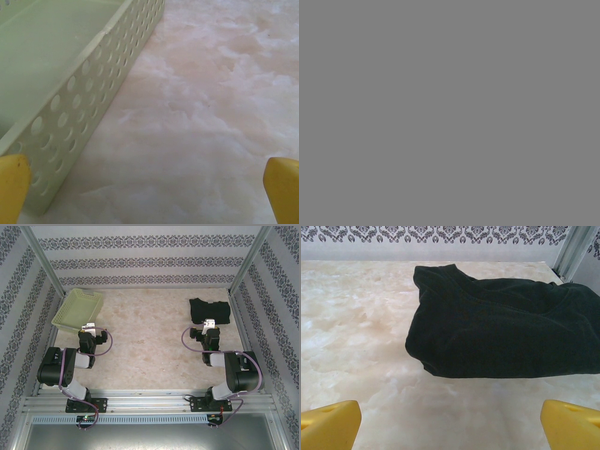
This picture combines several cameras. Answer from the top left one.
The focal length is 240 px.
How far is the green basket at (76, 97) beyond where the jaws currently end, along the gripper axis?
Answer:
0.05 meters
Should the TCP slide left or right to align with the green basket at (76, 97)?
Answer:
Left
